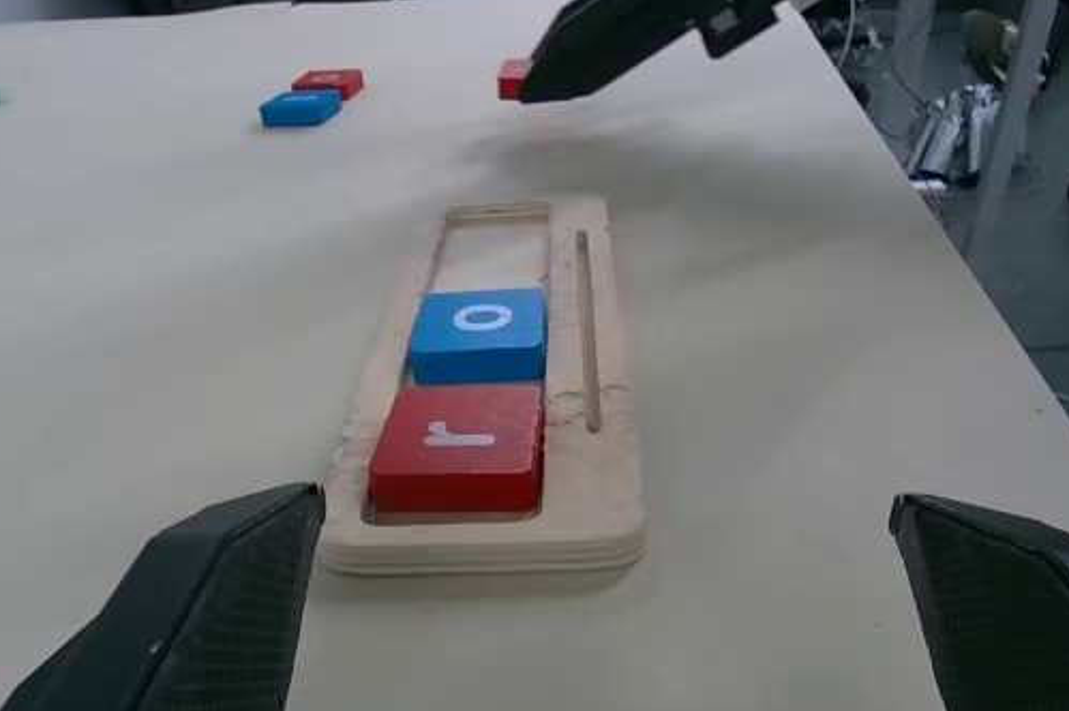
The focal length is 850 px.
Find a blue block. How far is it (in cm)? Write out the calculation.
Position in the image: (474, 337)
Endpoints: (411, 339), (544, 334)
Apparent size = √((544 − 411)² + (339 − 334)²) = 133 px
Real size ≈ 3.1 cm
Distance = focal length × real size ÷ apparent size = 850 × 3.1 ÷ 133 = 19.8 cm
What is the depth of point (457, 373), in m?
0.193
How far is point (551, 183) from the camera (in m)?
0.303
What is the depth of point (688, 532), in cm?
15.9
